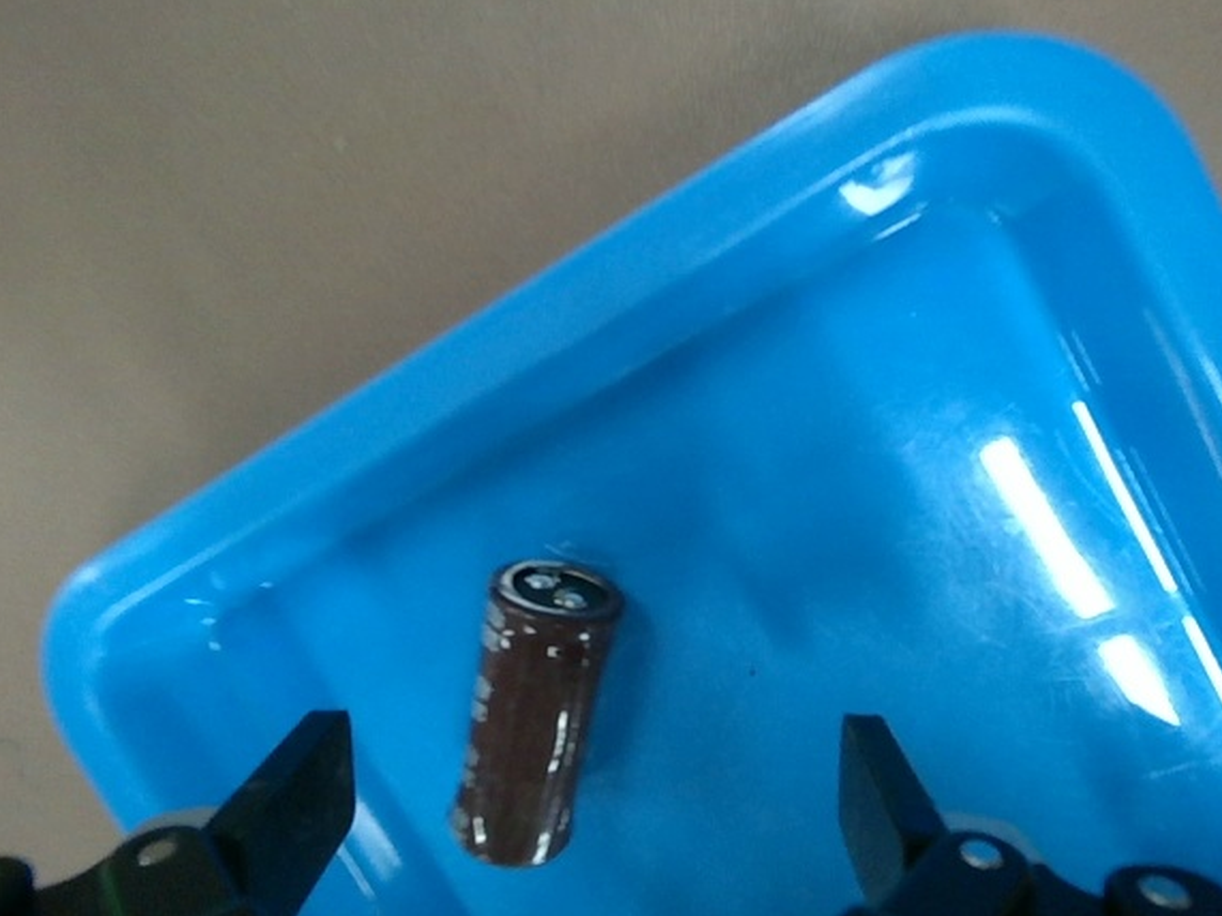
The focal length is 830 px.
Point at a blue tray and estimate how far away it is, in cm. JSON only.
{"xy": [664, 285], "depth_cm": 14.6}
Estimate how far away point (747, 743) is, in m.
0.194
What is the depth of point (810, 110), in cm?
13.5
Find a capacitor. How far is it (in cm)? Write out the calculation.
Location: (533, 715)
Opposite edges: (507, 868), (563, 561)
Span in the image = √((563 - 507)² + (868 - 561)²) = 312 px
Real span ≈ 7.0 cm
Depth = focal length × real span / span in the image = 830 × 7.0 / 312 = 18.6 cm
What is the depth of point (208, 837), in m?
0.109
